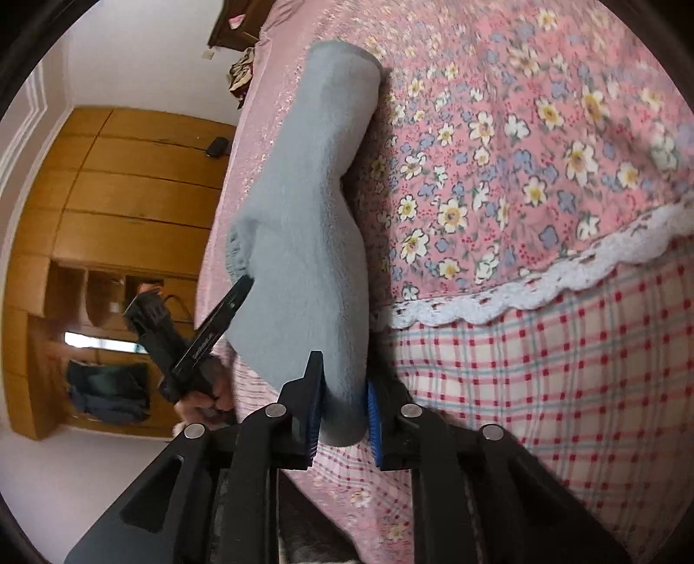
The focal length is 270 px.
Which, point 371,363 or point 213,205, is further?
point 213,205

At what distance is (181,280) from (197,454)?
1.838 m

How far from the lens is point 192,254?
1591mm

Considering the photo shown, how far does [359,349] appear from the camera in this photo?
0.348 feet

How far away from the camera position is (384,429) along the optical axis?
77 millimetres

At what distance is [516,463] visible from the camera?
5.3cm

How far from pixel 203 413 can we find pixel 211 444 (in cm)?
25.3

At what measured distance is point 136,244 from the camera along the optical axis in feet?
4.398

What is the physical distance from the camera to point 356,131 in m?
0.119

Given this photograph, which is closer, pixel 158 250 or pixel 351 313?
pixel 351 313

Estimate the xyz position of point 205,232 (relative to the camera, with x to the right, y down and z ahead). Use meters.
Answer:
(-1.020, -0.419, 1.668)

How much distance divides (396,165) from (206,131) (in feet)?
8.133

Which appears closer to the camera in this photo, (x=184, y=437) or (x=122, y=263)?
(x=184, y=437)

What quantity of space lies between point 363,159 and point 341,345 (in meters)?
0.100

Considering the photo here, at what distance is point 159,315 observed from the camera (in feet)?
0.772

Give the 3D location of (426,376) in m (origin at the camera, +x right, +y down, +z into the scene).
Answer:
(0.030, 0.033, 0.096)

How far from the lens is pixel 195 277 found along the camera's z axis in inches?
62.73
